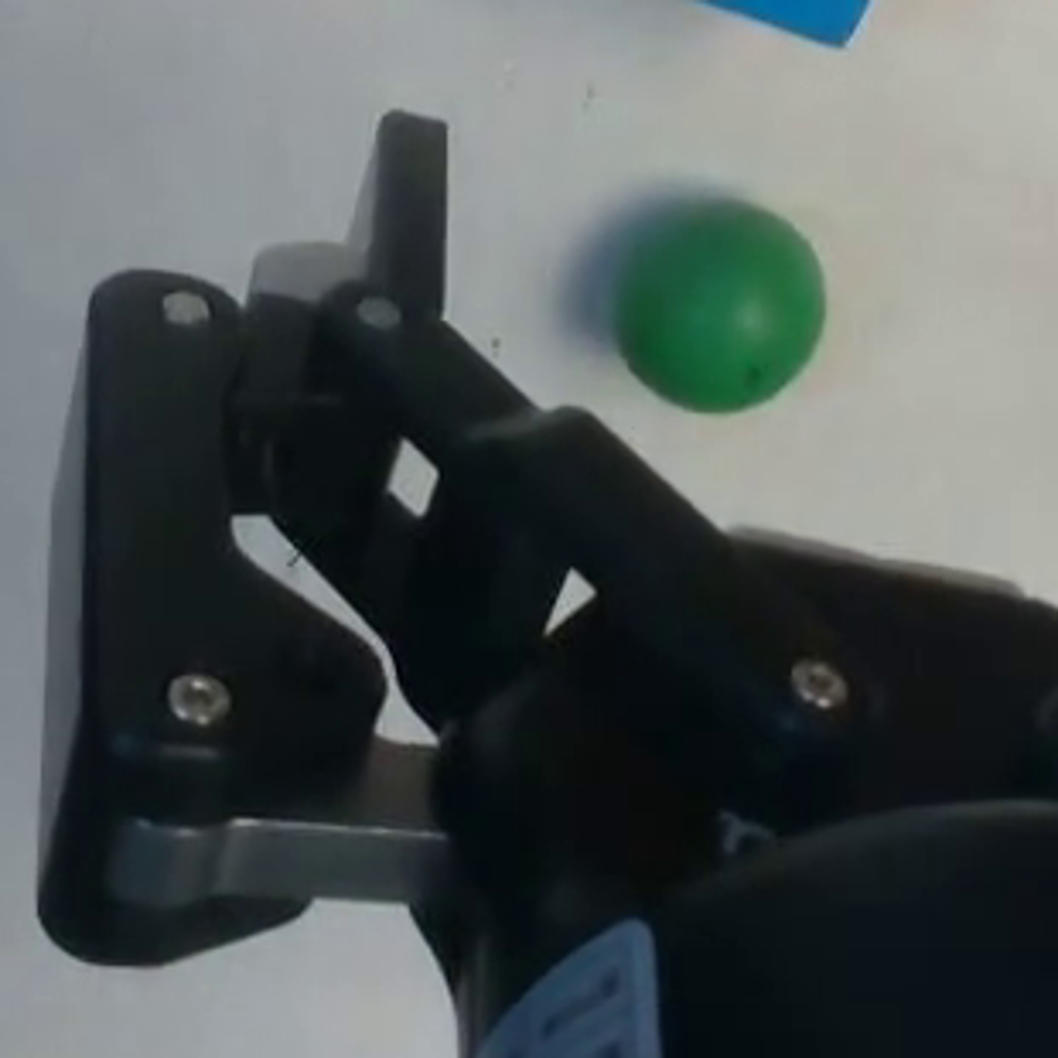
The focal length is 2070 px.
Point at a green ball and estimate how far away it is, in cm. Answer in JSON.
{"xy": [718, 288], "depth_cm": 41.3}
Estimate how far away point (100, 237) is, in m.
0.437
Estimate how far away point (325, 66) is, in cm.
41.6
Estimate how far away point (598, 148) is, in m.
0.431
